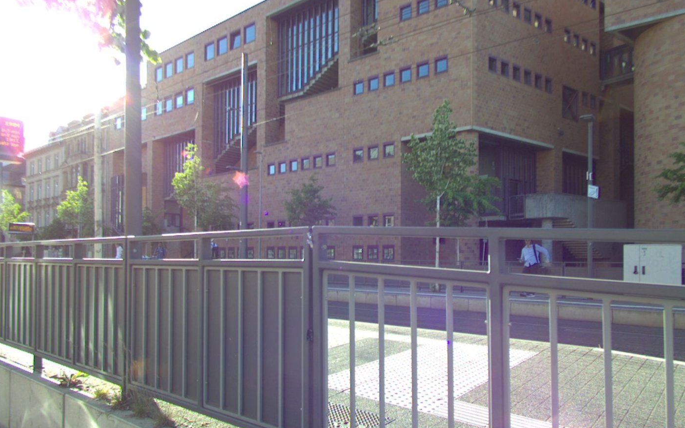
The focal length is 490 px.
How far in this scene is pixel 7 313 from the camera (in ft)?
12.9

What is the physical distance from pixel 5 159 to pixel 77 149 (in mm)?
58296

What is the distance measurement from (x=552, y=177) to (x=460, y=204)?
11.3 metres

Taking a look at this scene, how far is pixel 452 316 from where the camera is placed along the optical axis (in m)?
11.3

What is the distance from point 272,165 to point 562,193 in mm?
20264

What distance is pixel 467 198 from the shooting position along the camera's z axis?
25.0 metres

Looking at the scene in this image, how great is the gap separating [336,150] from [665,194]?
63.0 ft

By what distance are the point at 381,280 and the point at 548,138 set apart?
21.6 meters

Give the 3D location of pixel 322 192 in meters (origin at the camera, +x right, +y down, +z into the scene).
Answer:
(-1.43, -1.43, 34.70)

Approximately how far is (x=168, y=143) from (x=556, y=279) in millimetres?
43994

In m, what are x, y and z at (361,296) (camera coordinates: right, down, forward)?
(0.53, 2.25, 13.71)

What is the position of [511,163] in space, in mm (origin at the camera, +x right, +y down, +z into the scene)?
(10870, -3165, 32731)

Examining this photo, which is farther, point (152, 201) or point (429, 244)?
point (152, 201)

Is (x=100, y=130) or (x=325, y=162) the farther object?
(x=325, y=162)

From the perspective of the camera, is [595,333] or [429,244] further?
[429,244]

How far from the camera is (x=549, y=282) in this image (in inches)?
536

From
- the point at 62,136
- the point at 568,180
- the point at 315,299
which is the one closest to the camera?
the point at 315,299

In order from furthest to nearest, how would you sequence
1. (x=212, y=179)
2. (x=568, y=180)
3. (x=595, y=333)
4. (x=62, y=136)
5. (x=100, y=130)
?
(x=62, y=136) > (x=212, y=179) > (x=568, y=180) > (x=595, y=333) > (x=100, y=130)

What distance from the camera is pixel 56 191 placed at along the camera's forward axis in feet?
209

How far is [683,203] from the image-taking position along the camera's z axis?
24.9m

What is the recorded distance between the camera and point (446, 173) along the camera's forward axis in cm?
1486

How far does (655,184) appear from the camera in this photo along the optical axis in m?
26.1

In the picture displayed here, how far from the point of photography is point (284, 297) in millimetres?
15507
